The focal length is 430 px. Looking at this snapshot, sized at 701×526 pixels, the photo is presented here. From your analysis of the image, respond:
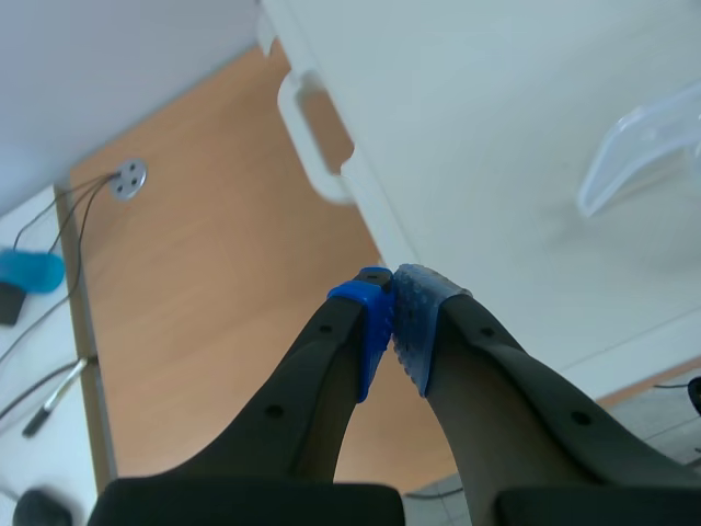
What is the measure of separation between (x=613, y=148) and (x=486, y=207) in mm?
76

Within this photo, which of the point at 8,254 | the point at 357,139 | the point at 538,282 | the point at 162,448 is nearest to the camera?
the point at 538,282

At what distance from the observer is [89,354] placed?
2.027 feet

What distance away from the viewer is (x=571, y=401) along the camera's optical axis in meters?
0.070

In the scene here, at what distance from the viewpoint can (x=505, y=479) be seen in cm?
7.7

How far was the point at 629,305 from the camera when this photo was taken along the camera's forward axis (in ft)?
0.781

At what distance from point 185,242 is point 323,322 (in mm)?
581

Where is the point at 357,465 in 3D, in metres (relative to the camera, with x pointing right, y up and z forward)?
(0.004, -0.216, 0.479)

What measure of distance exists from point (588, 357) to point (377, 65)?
25.8 cm

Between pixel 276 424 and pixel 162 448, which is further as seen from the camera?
pixel 162 448

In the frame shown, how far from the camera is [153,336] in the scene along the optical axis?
59.4cm

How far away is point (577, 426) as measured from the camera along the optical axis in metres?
0.065

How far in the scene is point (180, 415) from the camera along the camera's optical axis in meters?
0.545

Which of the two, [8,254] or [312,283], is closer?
[312,283]

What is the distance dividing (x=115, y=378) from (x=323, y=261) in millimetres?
337

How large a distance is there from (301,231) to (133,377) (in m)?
0.306

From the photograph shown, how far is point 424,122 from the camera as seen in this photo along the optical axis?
309mm

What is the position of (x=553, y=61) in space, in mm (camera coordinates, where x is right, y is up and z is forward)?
(137, 145, 293)

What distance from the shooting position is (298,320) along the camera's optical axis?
1.761 feet

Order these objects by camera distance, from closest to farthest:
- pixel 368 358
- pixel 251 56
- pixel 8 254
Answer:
pixel 368 358 → pixel 8 254 → pixel 251 56

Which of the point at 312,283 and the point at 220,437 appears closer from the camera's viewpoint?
the point at 220,437

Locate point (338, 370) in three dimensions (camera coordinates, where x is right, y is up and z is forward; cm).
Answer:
(-0.3, -2.0, 8.8)

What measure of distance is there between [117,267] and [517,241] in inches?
23.63
